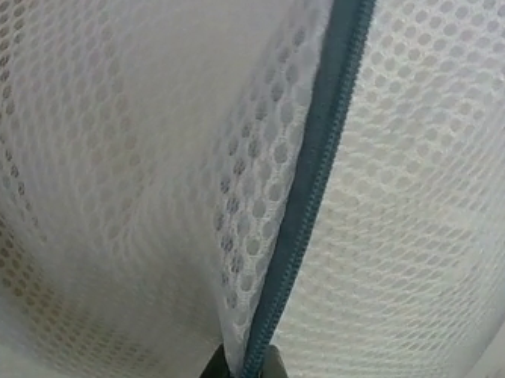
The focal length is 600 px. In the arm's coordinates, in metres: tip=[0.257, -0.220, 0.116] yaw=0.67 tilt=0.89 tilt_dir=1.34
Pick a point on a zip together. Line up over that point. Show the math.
Zip together: at (248, 372)
Spot straight below the gripper: (54, 250)
Gap right in the image ≈ -0.020 m, ignoring height (the point only appears right of the landing spot because of the viewpoint)
Gap up in the image ≈ 0.013 m, ignoring height (the point only appears below the landing spot because of the viewpoint)
Image right, in the arm's axes = (cos(yaw), sin(yaw)) = (cos(0.67), sin(0.67)) = (0.784, 0.621)
Image up, in the arm's axes = (-sin(yaw), cos(yaw)) = (-0.621, 0.784)
Move = gap right * image right + gap up * image up = -0.020 * (0.784, 0.621) + 0.013 * (-0.621, 0.784) = (-0.024, -0.002) m
New position = tip + move = (0.257, -0.220) + (-0.024, -0.002) = (0.233, -0.222) m
Length of the move = sqrt((-0.024)^2 + (-0.002)^2) = 0.024 m
Lined up to begin with (within 0.02 m)? 0.024 >= 0.02, so no
